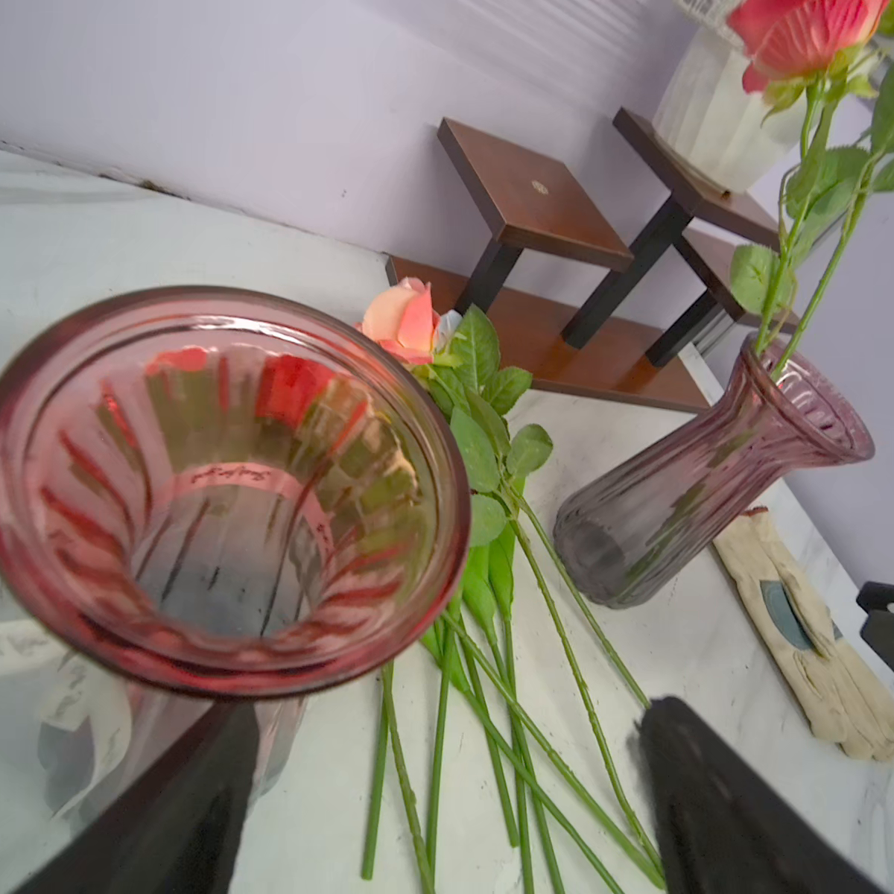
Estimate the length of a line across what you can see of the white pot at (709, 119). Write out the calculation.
Physical size ≈ 11.3 cm
Edges: (674, 75), (779, 159)
Apparent size = √((779 − 674)² + (159 − 75)²) = 134 px
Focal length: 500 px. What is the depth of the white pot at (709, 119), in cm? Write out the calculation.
Distance from the camera = focal length × physical size / apparent size = 500 × 11.3 / 134 = 42.2 cm
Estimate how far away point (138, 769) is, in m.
0.149
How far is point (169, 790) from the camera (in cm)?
6.9
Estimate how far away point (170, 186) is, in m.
0.476
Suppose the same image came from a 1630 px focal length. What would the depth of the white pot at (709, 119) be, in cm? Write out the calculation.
Distance from the camera = focal length × physical size / apparent size = 1630 × 11.3 / 134 = 137.5 cm
